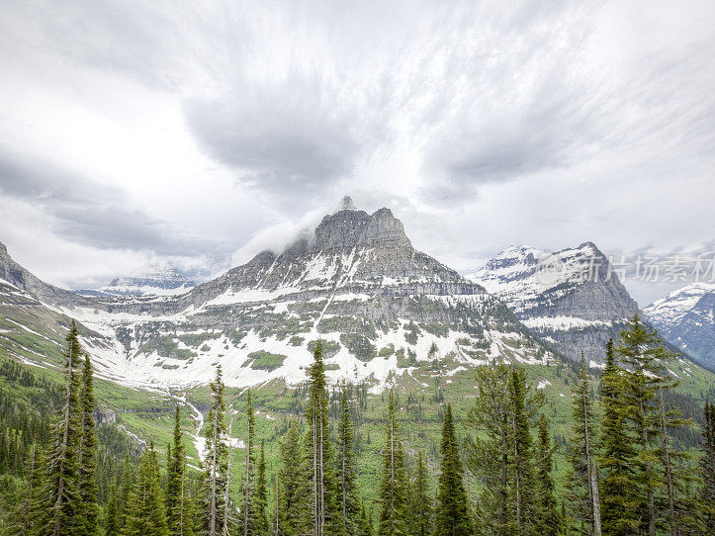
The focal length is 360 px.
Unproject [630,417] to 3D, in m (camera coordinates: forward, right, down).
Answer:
(25.60, 19.35, 10.67)

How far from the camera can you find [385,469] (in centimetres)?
4104

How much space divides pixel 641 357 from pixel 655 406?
357 centimetres

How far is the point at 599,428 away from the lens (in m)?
28.8

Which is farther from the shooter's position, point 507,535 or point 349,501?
point 349,501

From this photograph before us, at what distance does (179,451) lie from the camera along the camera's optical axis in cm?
4329

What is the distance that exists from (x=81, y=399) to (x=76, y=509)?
33.0 ft

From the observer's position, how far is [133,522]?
40.7 m

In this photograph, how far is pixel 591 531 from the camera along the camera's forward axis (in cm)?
2785

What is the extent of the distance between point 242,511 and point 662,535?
46.1m

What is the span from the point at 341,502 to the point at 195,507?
53.2 ft

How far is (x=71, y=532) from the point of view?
33.2 m

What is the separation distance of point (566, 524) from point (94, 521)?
159 feet

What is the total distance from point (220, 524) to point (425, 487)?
26830mm

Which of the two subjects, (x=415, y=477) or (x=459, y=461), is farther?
(x=415, y=477)

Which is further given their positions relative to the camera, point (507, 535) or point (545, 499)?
point (545, 499)

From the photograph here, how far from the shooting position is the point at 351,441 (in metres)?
42.2

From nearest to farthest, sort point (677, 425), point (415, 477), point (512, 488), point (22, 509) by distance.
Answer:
point (677, 425)
point (512, 488)
point (22, 509)
point (415, 477)

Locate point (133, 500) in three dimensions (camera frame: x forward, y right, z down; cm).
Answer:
(4261, -2606, 2718)

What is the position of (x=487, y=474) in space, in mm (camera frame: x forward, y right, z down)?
(31681, 11337, 18080)

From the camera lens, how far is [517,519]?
28.2m

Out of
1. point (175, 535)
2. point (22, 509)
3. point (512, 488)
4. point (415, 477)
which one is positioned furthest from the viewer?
point (415, 477)

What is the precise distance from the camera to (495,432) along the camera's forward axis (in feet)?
103
